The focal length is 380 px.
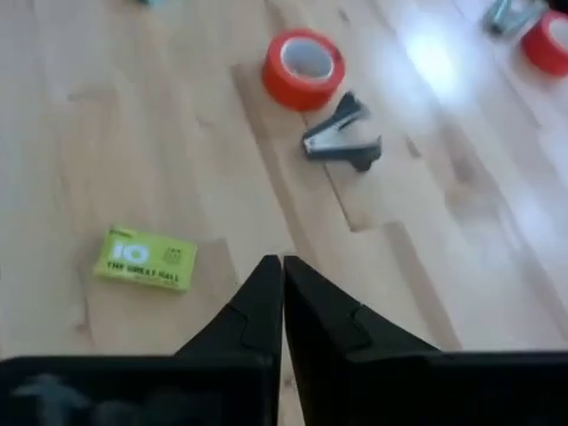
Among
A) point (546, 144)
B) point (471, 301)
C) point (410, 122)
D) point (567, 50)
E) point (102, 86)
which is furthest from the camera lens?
point (567, 50)

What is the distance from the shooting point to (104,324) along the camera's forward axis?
0.21m

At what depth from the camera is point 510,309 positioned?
11.70 inches

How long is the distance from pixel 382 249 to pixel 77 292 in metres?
0.20

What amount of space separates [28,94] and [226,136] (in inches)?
5.38

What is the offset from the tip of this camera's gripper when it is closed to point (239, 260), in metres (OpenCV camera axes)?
(-0.030, 0.012, 0.136)

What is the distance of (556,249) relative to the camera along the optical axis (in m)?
0.33

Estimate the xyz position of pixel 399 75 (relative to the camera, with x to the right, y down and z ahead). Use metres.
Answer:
(0.103, -0.124, 0.353)

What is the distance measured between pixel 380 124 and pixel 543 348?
206mm

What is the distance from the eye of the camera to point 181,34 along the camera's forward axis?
30.1 centimetres

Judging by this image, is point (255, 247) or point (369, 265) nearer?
point (255, 247)

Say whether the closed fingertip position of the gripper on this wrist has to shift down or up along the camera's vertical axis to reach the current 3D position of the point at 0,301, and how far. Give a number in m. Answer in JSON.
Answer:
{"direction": "down", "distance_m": 0.030}

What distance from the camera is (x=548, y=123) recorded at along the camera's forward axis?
385 millimetres

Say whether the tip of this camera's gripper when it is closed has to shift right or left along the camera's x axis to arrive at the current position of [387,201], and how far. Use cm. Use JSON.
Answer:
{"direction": "right", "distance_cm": 7.6}

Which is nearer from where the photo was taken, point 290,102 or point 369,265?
point 369,265

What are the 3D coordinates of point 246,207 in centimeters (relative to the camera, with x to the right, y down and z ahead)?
(-2.6, -0.4, 26.1)

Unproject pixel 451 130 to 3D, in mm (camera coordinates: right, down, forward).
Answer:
(145, -71, 345)

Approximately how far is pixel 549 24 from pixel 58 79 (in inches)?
18.37

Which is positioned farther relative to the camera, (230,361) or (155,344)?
(155,344)

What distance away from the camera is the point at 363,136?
1.032 ft

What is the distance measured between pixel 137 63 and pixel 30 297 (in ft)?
0.59

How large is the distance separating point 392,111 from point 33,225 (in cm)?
28.2

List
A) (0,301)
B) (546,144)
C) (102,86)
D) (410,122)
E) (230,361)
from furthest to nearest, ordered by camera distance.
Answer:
1. (546,144)
2. (410,122)
3. (102,86)
4. (0,301)
5. (230,361)

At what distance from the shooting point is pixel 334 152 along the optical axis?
0.927 feet

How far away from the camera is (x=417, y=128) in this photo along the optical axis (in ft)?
1.10

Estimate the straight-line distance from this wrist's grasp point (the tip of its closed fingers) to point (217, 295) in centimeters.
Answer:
13.5

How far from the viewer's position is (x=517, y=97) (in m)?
0.39
